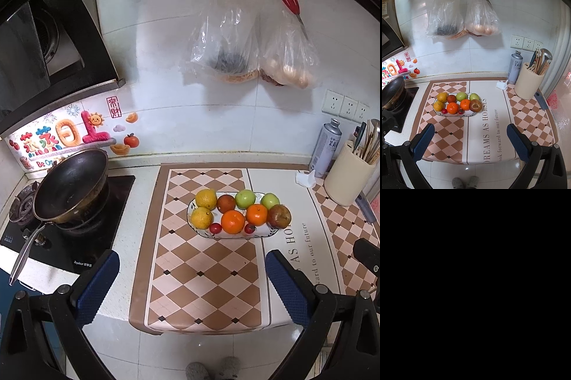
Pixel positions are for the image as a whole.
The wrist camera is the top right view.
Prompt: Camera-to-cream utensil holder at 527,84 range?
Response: 43.9 cm or so.

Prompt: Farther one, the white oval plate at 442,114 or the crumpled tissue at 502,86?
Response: The more distant is the crumpled tissue.

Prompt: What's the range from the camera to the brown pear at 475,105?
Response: The depth is 42.7 cm.

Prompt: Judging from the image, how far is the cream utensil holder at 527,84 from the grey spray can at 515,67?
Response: Close to 14.7 cm.

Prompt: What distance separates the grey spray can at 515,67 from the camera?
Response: 51.3 cm, roughly.

